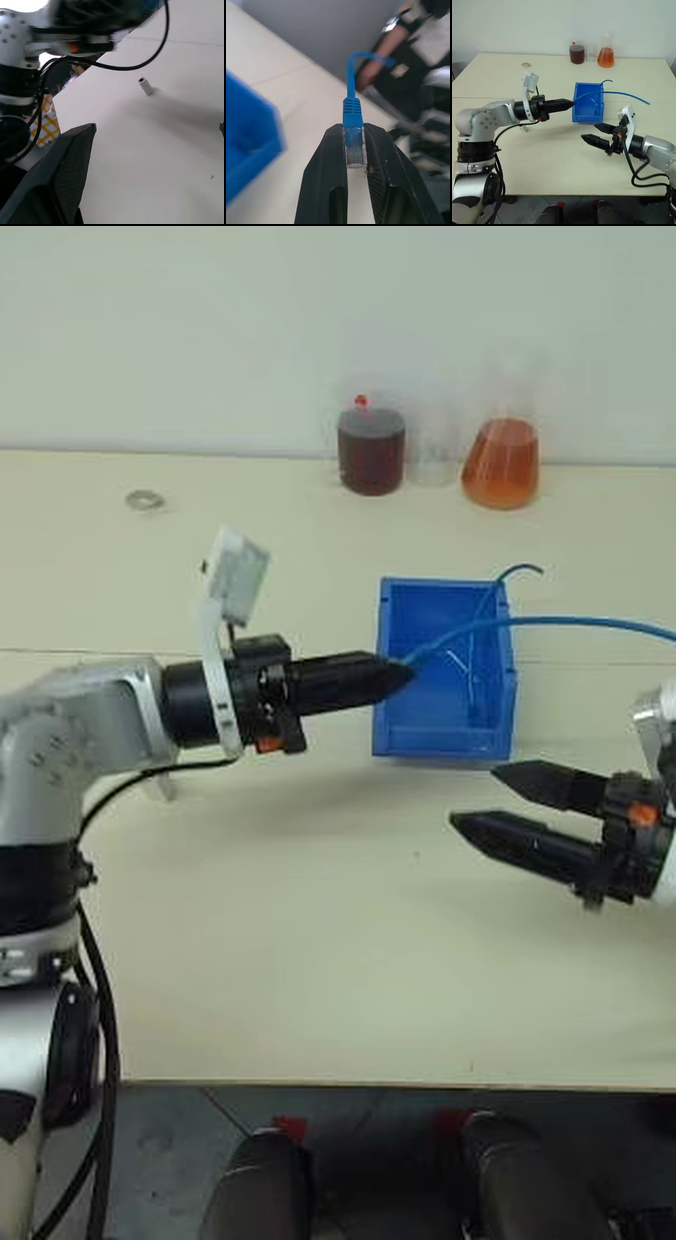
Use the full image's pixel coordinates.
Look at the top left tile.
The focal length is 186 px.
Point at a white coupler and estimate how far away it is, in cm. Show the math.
Position in the image: (145, 86)
Opposite edges: (140, 77), (151, 94)
Span in the image = sqrt((151 - 140)^2 + (94 - 77)^2) = 20 px
Real span: about 4.0 cm
Depth = focal length * real span / span in the image = 186 * 4.0 / 20 = 37.2 cm
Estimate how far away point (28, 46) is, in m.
0.232
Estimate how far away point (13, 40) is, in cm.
22.5
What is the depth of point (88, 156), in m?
0.089
